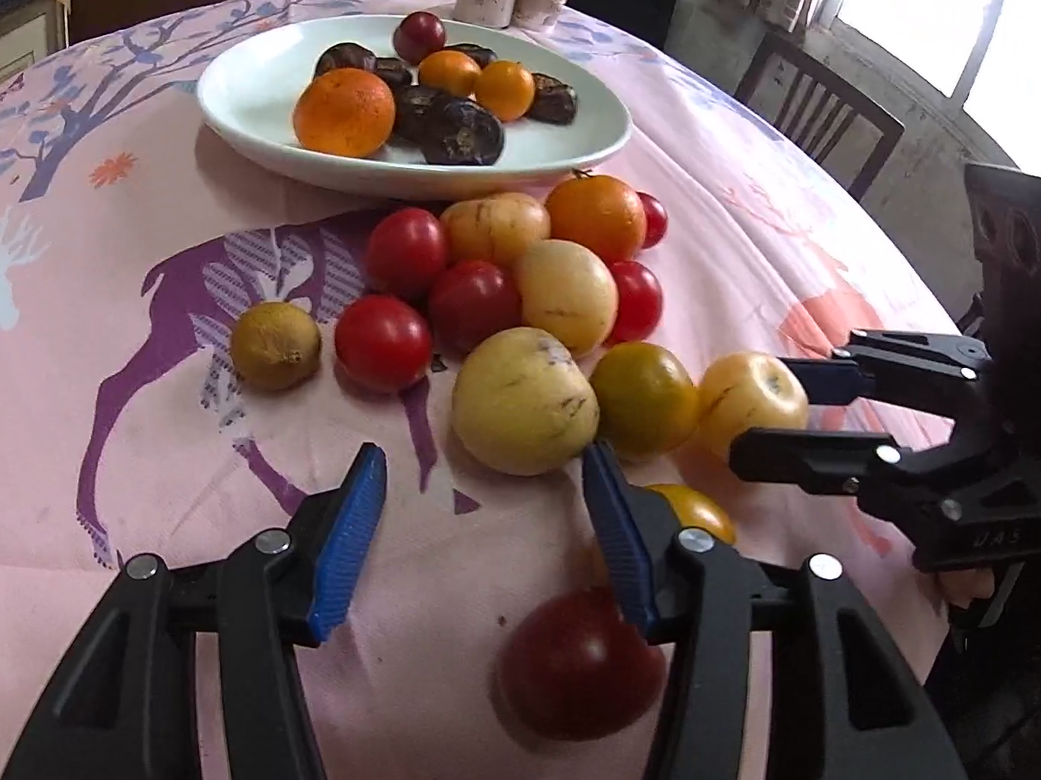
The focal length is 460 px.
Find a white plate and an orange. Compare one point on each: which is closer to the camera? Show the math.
White plate: pixel (229, 96), depth ≈ 20.3 cm
Orange: pixel (595, 219), depth ≈ 16.8 cm
Compare the depths: 16.8 < 20.3
Answer: orange
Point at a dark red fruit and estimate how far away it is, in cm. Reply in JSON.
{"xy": [580, 663], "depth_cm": 7.6}
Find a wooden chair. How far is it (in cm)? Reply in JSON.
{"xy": [819, 111], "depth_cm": 66.1}
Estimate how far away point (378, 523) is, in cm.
11.8
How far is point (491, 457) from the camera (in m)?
0.12
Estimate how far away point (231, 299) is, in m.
0.15
